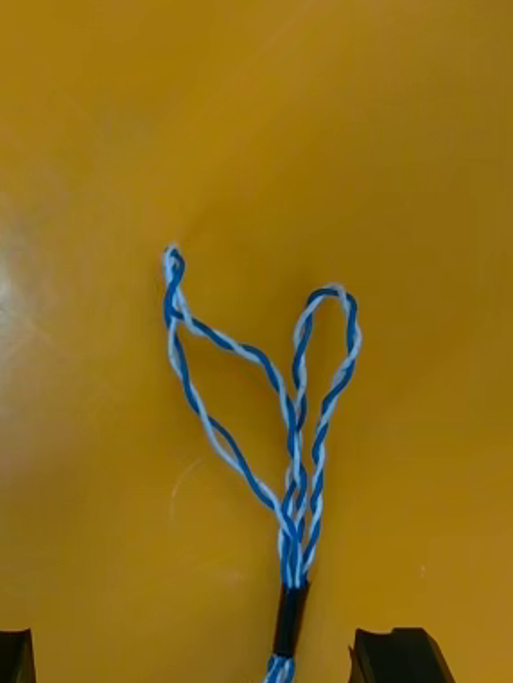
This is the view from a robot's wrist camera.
Q: distance from camera to the surface at x=406, y=312 (millimeters)? Digits only.
A: 134
Q: Depth check: is the surface at x=298, y=146 in front of the surface at x=406, y=479 from the camera's point of view?
A: Yes.
Q: Can you see whether the surface at x=165, y=651 or the surface at x=54, y=398 is farther from the camera?
A: surface at x=165, y=651
